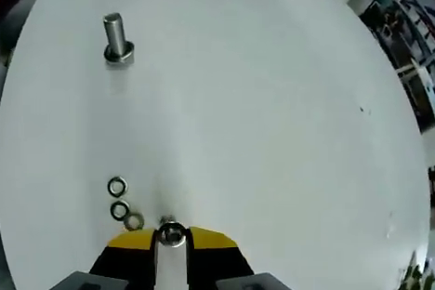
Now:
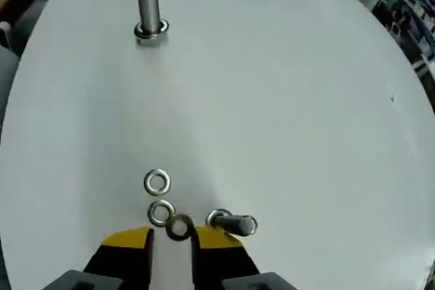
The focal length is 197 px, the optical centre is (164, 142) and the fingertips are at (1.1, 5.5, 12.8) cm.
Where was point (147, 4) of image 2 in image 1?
[113, 33]
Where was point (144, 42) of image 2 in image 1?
[113, 64]
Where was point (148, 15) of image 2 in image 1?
[115, 41]
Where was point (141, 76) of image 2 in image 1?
[109, 97]
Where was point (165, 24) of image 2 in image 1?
[132, 47]
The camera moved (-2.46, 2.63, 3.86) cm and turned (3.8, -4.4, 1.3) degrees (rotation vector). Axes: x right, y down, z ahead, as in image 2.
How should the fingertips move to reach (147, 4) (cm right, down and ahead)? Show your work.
Match in image 1: (113, 33)
Lens distortion: too large to triangulate
Estimated depth: about 14.7 cm
Right of the camera: about -1.6 cm
Down from the camera: about -12.6 cm
Offset = (right, down, depth) - fingertips = (-1.6, -12.6, 14.7) - (1.1, 5.5, 12.8) = (-2.7, -18.1, 1.9) cm
Between the fingers? no
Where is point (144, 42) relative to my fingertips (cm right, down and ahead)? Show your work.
Match in image 1: (113, 64)
Lens distortion: significant, but it mostly cancels in the depth
Without the rotation = (113, 64) rotated by (-3.8, 4.4, -1.3) degrees = (128, 81)
Parallax in y = 81 - 42 = 39 px
Pixels from centre = 81 - 142 = -61 px
Depth = (focal length * move down - pixels from centre * move ahead) / parallax = (197 * 2.63 - (-61) * 3.86) / 39 = (518.11 - (-235.46)) / 39 = 753.57 / 39 = 19.3 cm
Right of the camera: about -2.2 cm
Down from the camera: about -10.8 cm
Offset = (right, down, depth) - fingertips = (-2.2, -10.8, 19.3) - (1.1, 5.5, 12.8) = (-3.3, -16.3, 6.5) cm
Between the fingers? no
